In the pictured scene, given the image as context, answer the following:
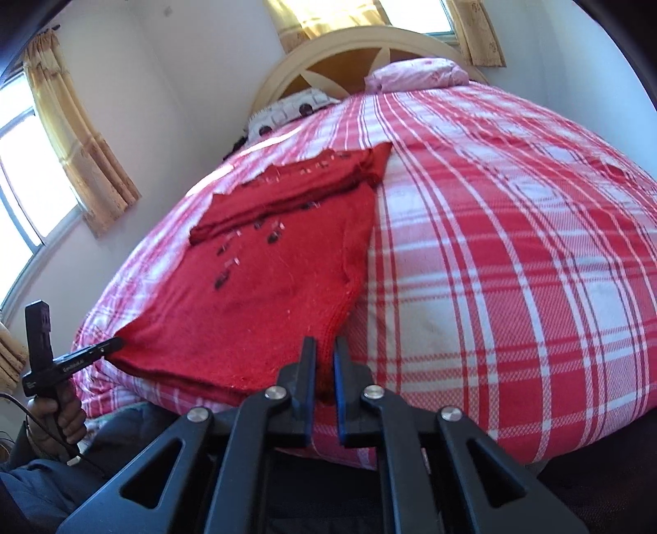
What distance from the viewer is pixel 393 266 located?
0.211m

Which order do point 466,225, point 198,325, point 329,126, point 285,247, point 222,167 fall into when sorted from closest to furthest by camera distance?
point 466,225
point 198,325
point 285,247
point 329,126
point 222,167

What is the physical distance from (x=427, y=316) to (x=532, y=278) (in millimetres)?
94

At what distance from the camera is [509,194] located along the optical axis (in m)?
0.206

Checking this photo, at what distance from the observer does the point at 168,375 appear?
222 millimetres

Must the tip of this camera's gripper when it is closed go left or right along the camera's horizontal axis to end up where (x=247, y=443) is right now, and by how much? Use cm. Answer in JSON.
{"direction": "left", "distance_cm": 2.0}

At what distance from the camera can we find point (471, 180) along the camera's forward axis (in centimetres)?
25.2

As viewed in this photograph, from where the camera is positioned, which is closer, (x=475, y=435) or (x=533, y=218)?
(x=475, y=435)

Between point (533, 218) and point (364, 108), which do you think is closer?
point (533, 218)

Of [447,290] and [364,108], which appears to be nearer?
[447,290]

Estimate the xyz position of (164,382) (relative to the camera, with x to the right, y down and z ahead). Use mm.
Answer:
(-180, 116, 230)

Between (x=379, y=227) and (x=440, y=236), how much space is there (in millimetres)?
68

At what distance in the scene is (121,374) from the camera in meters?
0.282

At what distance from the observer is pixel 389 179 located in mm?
335

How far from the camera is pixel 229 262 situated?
1.092 feet

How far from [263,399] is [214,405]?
0.155m

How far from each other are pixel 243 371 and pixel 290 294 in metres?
0.086

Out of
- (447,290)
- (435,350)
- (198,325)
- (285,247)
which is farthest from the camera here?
(285,247)

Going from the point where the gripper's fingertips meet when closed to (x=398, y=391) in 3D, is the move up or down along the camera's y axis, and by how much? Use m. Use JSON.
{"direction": "down", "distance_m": 0.036}

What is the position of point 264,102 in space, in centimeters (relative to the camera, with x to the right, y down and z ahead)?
(-44.5, -139.0, 156.8)

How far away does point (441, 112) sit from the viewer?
54.9cm

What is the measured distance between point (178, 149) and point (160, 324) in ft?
6.763

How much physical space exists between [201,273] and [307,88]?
1778 millimetres

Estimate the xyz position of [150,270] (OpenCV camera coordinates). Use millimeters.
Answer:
(-392, -24, 482)

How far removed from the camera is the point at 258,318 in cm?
23.2

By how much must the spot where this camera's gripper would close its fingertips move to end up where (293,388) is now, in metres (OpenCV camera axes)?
(-0.010, 0.000, -0.049)

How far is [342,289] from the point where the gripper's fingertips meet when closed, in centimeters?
8.4
